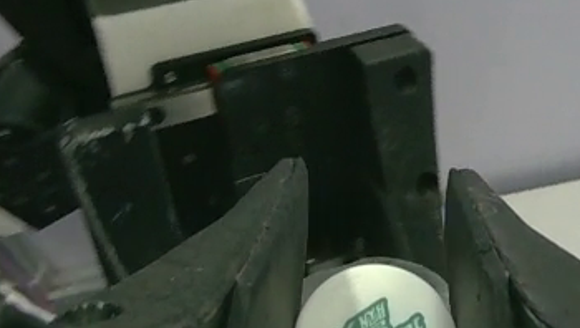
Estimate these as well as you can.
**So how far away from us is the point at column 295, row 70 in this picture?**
around 20.1 centimetres

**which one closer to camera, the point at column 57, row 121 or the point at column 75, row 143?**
the point at column 75, row 143

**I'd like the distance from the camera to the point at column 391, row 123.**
around 20.2 centimetres

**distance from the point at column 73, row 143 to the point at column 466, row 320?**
around 10.7 centimetres

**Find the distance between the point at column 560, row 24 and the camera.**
around 66.0 centimetres

